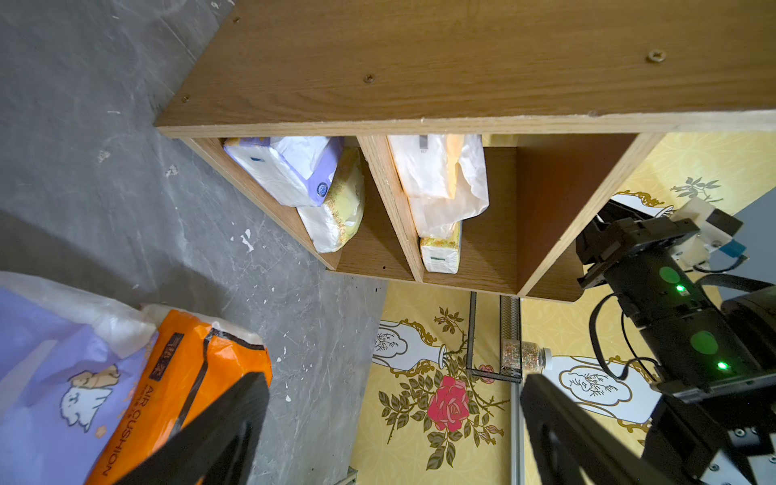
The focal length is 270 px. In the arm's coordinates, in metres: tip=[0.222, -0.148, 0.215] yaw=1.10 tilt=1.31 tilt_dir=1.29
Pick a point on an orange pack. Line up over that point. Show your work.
Orange pack: at (200, 359)
Where the gripper would land: (77, 316)
Offset right in the image ≈ 0.039 m
Offset up in the image ≈ -0.050 m
Image right, in the arm's axes = (cos(yaw), sin(yaw)) = (cos(1.10), sin(1.10)) = (0.454, 0.891)
Image up, in the arm's axes = (-sin(yaw), cos(yaw)) = (-0.891, 0.454)
Move = offset right × image right + offset up × image up = 0.039 × (0.454, 0.891) + (-0.050) × (-0.891, 0.454) = (0.062, 0.012) m
New position = tip + move = (0.222, -0.148) + (0.062, 0.012) = (0.284, -0.136) m
Distance to move = √(0.062² + 0.012²) = 0.063 m
Lined up already (within 0.02 m)? 0.063 ≥ 0.02, so no
